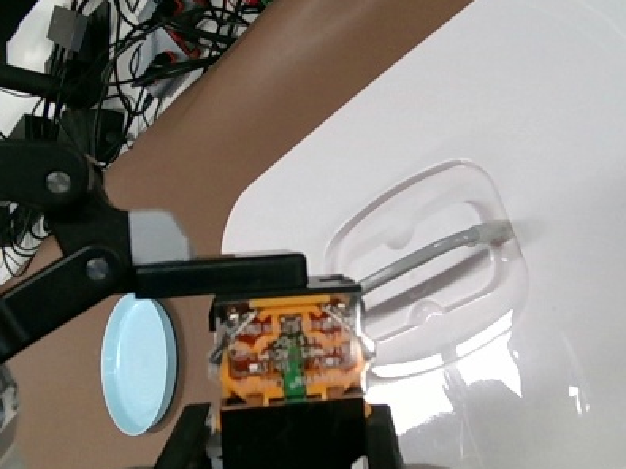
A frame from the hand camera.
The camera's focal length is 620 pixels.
point (x=487, y=446) depth estimate	29 cm
point (x=64, y=46) z distance from camera	106 cm
point (x=290, y=417) camera depth	13 cm
the switch located at (x=289, y=355) observed depth	13 cm
depth reading for point (x=463, y=450)	30 cm
point (x=370, y=412) depth estimate	15 cm
estimated depth of point (x=227, y=179)	72 cm
measured depth of point (x=106, y=183)	96 cm
